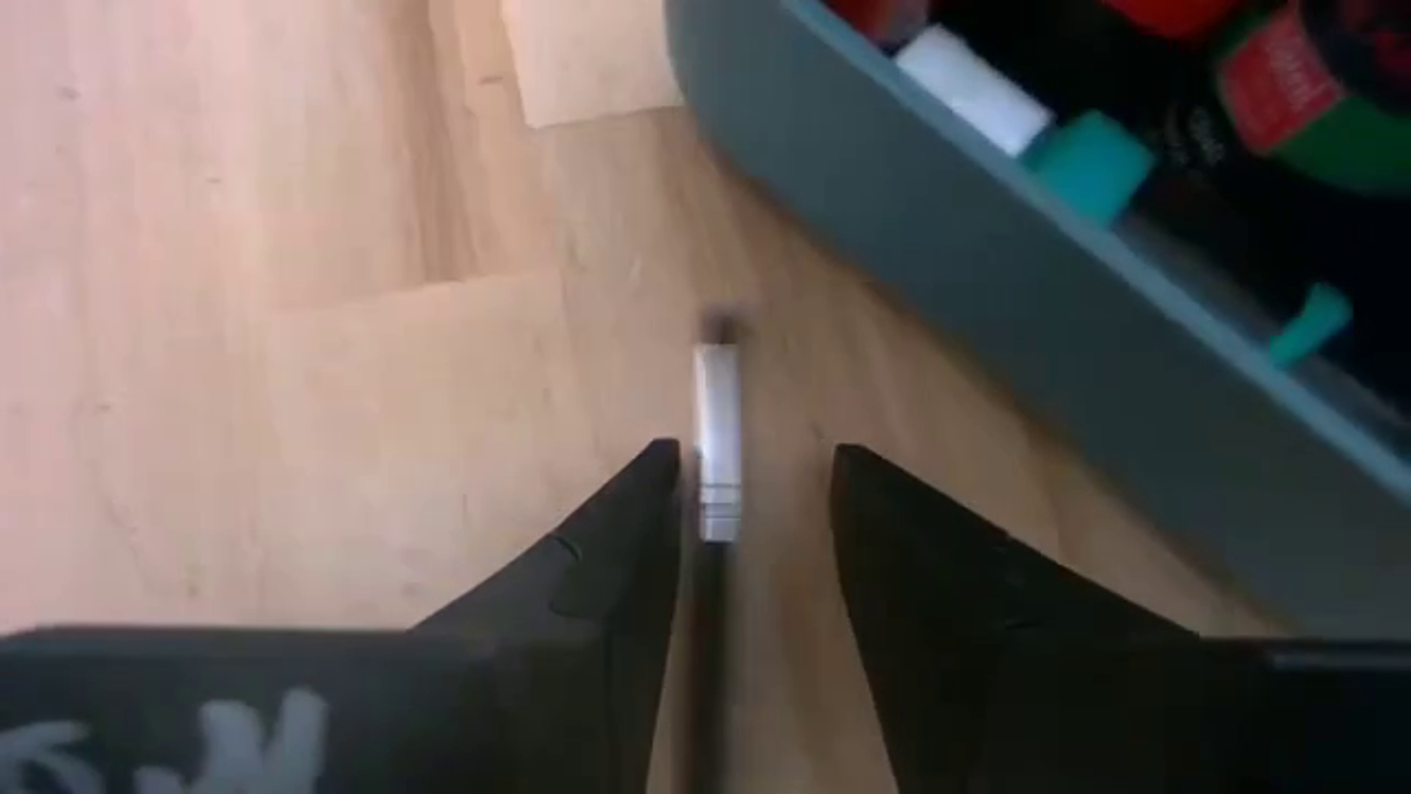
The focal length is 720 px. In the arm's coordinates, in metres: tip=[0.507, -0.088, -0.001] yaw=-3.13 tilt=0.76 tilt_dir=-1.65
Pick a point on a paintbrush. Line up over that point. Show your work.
Paintbrush: at (717, 444)
Spot straight below the gripper: (765, 524)
Gap right in the image ≈ -0.008 m
Gap up in the image ≈ 0.012 m
Image right, in the arm's axes = (cos(yaw), sin(yaw)) = (cos(-3.13), sin(-3.13)) = (-1.000, -0.012)
Image up, in the arm's axes = (-sin(yaw), cos(yaw)) = (0.012, -1.000)
Move = gap right * image right + gap up * image up = -0.008 * (-1.000, -0.012) + 0.012 * (0.012, -1.000) = (0.008, -0.012) m
New position = tip + move = (0.507, -0.088) + (0.008, -0.012) = (0.515, -0.100) m
Distance to move = sqrt(0.008^2 + (-0.012)^2) = 0.014 m
Already lined up (within 0.02 m)? 0.014 < 0.02, so yes
